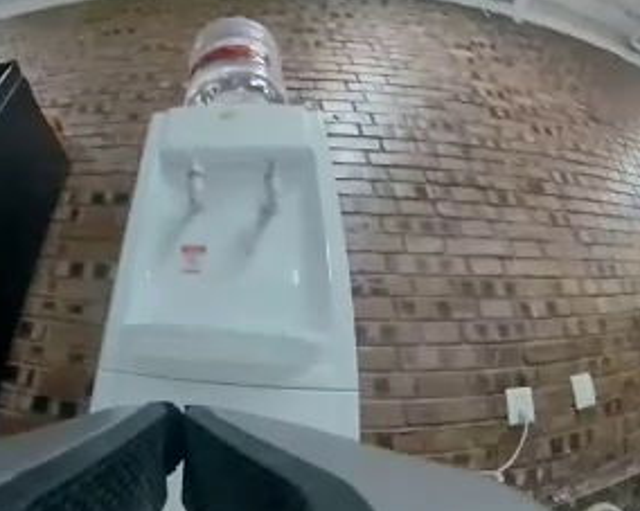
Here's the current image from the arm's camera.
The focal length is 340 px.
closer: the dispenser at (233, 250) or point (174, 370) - point (174, 370)
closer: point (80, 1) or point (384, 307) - point (384, 307)
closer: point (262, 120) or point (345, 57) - point (262, 120)
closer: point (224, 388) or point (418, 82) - point (224, 388)
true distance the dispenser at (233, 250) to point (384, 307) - 0.510 m
